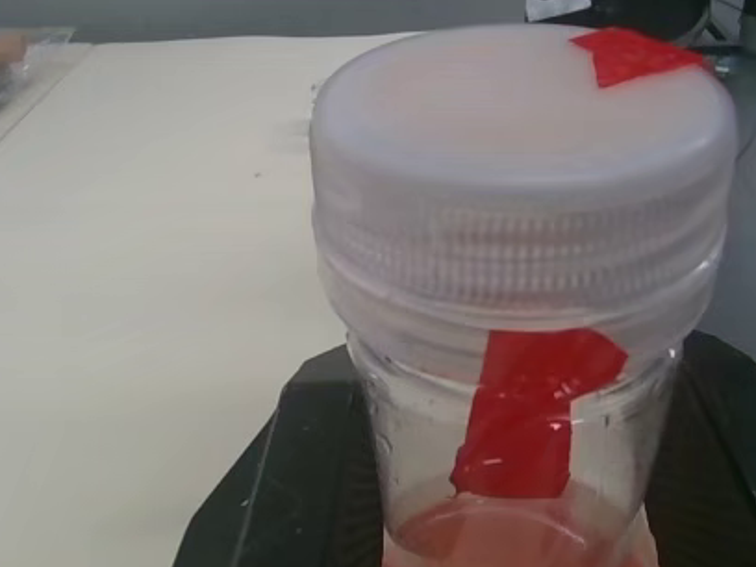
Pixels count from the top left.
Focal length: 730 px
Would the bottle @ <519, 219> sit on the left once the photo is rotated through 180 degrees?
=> yes
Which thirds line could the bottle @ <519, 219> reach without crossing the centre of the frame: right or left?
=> right
